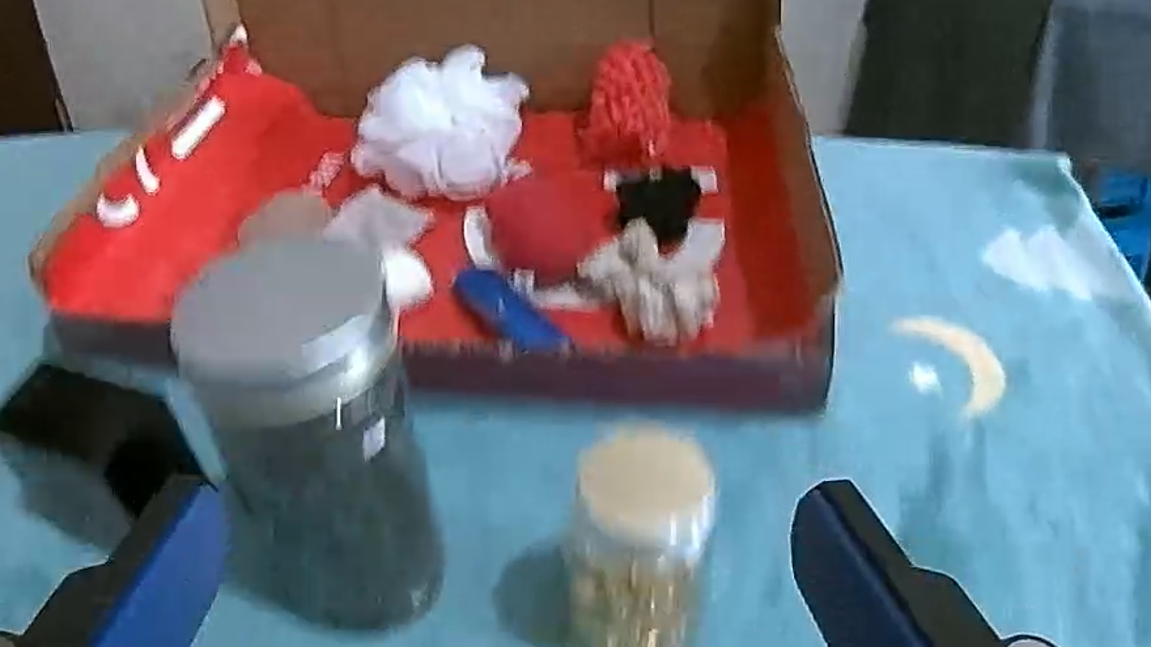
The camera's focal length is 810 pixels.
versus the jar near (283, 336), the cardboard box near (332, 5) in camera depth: farther
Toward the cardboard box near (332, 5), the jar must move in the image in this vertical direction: up.
